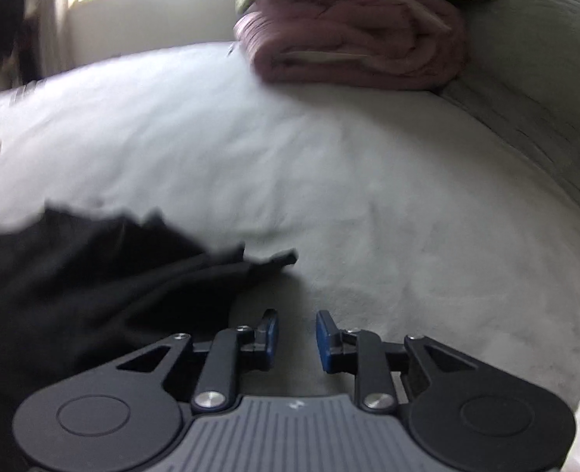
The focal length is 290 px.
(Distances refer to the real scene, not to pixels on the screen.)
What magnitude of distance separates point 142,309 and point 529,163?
0.563m

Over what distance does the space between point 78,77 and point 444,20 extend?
121.3 centimetres

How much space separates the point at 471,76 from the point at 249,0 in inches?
21.65

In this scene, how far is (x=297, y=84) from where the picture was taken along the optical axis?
52.5cm

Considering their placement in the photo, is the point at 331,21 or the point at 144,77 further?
the point at 144,77

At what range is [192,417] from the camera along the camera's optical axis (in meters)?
0.052

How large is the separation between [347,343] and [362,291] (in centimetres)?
9.2

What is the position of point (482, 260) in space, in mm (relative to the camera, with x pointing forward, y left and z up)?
(208, -165, -20)

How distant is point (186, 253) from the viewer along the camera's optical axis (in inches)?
7.49

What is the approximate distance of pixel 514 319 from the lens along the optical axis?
167 mm

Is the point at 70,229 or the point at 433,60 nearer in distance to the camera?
the point at 70,229

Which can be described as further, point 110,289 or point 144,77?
point 144,77

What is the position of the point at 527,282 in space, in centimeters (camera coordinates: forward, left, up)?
(19.1, -21.2, -3.9)

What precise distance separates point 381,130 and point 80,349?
0.415 meters

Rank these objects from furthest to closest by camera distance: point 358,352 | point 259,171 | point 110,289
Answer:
point 259,171, point 110,289, point 358,352

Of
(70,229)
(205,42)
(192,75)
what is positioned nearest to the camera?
(70,229)

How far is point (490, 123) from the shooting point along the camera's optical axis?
459 mm

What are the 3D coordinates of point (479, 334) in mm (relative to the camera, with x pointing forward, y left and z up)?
(161, -131, -67)

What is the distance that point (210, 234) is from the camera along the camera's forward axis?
0.700 feet

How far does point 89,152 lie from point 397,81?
0.615 meters

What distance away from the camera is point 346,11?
462 mm

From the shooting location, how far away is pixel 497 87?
456 mm

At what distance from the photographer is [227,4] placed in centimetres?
153.4
